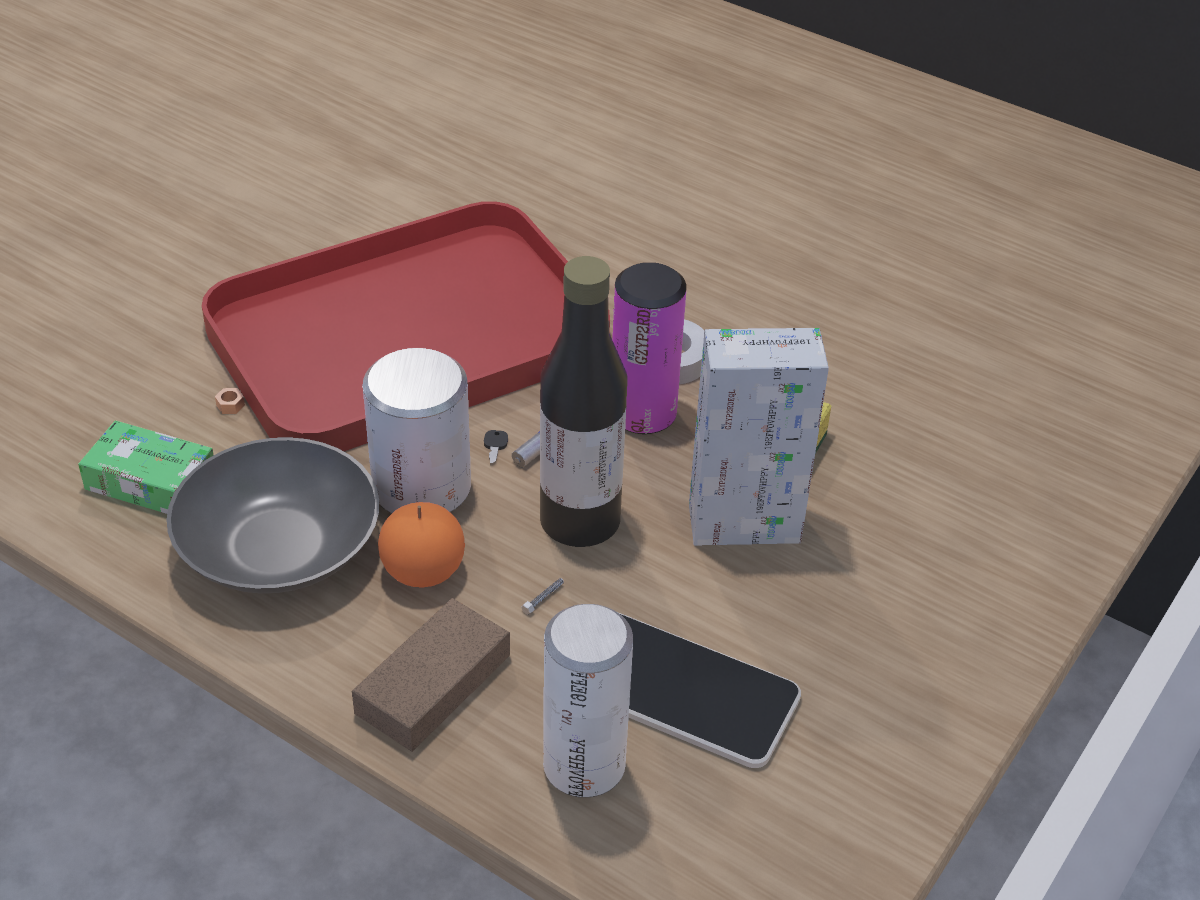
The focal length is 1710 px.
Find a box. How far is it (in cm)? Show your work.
Pixel: (140, 465)
Edges: (133, 503), (153, 431)
Span in the image = sqrt((153 - 133)^2 + (503 - 431)^2) = 75 px
True span: about 5.7 cm
Depth = focal length * true span / span in the image = 1710 * 5.7 / 75 = 130.0 cm
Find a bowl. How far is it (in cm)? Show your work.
Pixel: (273, 514)
Edges: (167, 521), (378, 509)
Span in the image = sqrt((378 - 167)^2 + (521 - 509)^2) = 211 px
True span: about 14.9 cm
Depth = focal length * true span / span in the image = 1710 * 14.9 / 211 = 120.8 cm
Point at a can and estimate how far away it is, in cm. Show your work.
Pixel: (418, 429)
Edges: (414, 348), (419, 501)
Span in the image = sqrt((419 - 414)^2 + (501 - 348)^2) = 153 px
True span: about 11.1 cm
Depth = focal length * true span / span in the image = 1710 * 11.1 / 153 = 124.1 cm
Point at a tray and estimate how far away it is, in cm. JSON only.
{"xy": [384, 304], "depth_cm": 143.8}
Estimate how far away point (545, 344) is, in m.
1.406
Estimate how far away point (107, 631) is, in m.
1.956
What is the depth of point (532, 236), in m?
1.489
